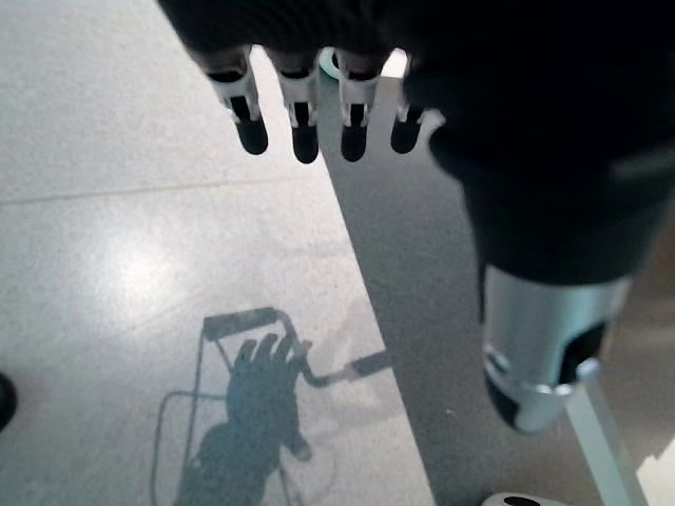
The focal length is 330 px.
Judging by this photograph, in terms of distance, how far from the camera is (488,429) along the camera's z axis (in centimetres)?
49.8

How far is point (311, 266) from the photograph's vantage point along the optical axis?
47.5cm

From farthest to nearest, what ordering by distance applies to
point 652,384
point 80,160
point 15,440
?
point 652,384 > point 80,160 > point 15,440

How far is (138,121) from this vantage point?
0.438 metres

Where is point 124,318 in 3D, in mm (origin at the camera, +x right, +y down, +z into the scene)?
(-242, 52, 366)

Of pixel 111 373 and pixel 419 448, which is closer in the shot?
pixel 111 373

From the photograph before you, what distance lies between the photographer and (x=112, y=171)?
40.7cm

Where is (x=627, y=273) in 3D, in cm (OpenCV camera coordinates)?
(5.4, 0.0, 6.4)

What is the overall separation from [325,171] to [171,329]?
325 mm

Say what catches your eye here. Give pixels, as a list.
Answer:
- floor (127, 265)

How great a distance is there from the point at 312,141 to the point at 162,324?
304 mm

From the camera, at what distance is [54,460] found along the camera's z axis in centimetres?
30.8

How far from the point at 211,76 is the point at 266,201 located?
0.370 meters

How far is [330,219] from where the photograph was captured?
514mm

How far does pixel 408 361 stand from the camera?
48.4cm

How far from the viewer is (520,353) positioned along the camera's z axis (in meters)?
0.078

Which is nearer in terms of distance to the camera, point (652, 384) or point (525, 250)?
point (525, 250)

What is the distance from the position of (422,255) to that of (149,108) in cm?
45.3
